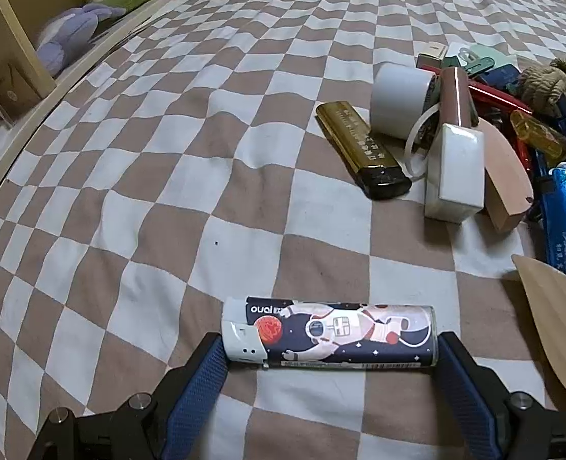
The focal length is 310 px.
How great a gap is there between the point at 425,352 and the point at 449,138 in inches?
3.60

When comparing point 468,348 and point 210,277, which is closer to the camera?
point 468,348

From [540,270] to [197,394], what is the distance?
0.14m

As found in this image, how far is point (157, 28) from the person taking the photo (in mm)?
388

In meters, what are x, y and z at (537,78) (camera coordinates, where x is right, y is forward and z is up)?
(0.167, 0.143, 0.110)

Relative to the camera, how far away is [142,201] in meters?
0.17

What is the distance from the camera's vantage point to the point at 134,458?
0.05 m

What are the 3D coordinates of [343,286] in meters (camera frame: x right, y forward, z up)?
(0.024, 0.124, -0.023)

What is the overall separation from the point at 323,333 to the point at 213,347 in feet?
0.13

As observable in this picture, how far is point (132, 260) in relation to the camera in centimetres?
14.7

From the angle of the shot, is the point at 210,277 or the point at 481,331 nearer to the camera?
the point at 481,331

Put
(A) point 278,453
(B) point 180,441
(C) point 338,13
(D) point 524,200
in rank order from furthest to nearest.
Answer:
(C) point 338,13
(D) point 524,200
(A) point 278,453
(B) point 180,441

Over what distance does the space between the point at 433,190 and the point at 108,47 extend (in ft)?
1.65

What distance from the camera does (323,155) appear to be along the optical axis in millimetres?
168

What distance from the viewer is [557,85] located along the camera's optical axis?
134 millimetres

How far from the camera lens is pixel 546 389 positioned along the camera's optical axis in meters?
0.08

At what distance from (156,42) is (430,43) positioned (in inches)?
13.32

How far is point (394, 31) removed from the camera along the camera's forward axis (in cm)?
27.5

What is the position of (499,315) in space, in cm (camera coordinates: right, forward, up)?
(9.0, 10.5, -3.5)

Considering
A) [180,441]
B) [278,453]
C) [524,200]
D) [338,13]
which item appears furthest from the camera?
[338,13]

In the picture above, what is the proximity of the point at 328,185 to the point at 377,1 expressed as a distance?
0.36 meters

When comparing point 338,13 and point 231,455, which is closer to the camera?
point 231,455

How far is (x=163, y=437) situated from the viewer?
0.206 ft
